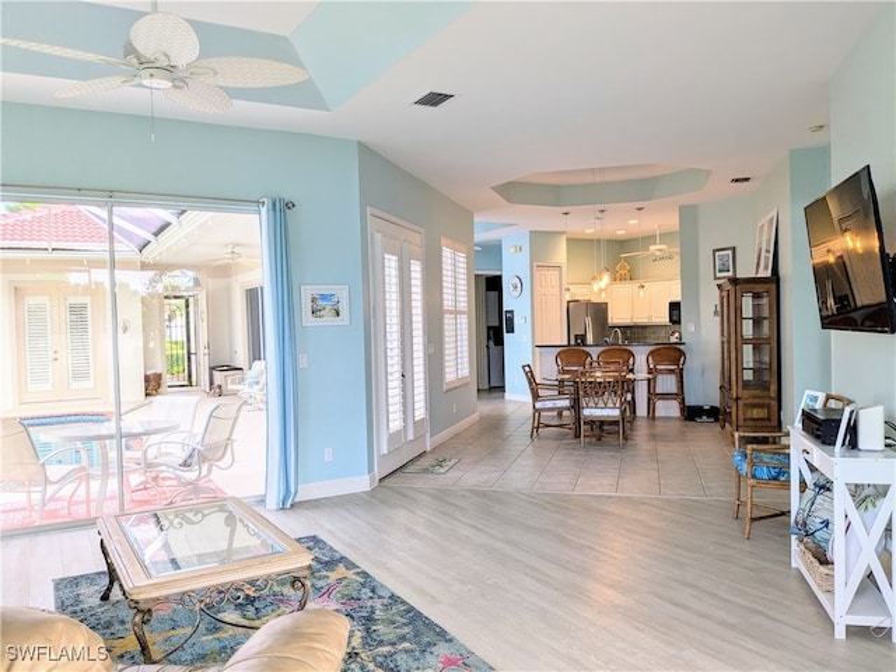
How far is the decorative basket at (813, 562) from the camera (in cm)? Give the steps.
Edge pixels: (798, 539), (833, 590)
Real size ≈ 29.8 cm
Apparent size = √((833 − 798)² + (590 − 539)²) = 62 px
Focal length ≈ 630 px
Distance from the camera = focal length × real size / apparent size = 630 × 29.8 / 62 = 302.8 cm
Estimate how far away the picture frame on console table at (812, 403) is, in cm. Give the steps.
Edge pixels: (812, 389), (799, 427)
Real size ≈ 23.3 cm
Apparent size = √((812 − 799)² + (427 − 389)²) = 40 px
Distance from the camera = focal length × real size / apparent size = 630 × 23.3 / 40 = 367.0 cm
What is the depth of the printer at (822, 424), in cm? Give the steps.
Edge pixels: (801, 423), (841, 423)
Real size ≈ 19.0 cm
Apparent size = 841 − 801 = 40 px
Distance from the camera = focal length × real size / apparent size = 630 × 19.0 / 40 = 299.2 cm
